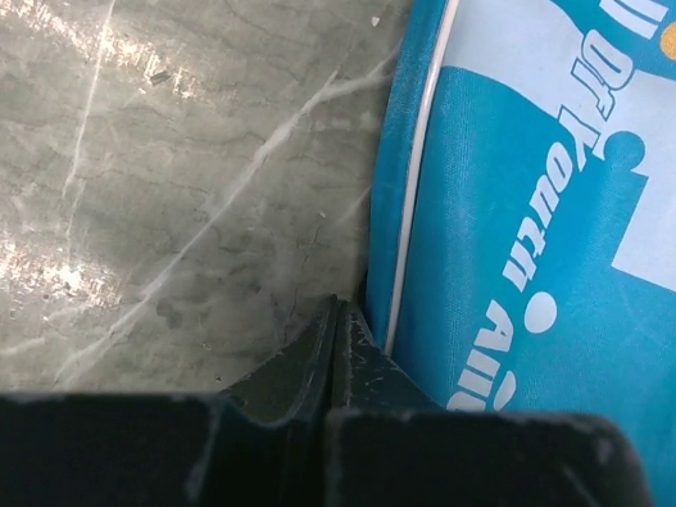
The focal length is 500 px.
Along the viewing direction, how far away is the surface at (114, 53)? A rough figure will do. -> 0.13 m
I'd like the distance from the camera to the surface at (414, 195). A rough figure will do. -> 0.14 m
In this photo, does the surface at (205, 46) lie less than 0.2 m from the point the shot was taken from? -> Yes
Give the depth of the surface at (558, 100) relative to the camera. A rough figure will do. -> 0.15 m
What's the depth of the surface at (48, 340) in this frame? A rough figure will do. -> 0.13 m
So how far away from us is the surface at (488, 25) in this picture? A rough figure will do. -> 0.14 m
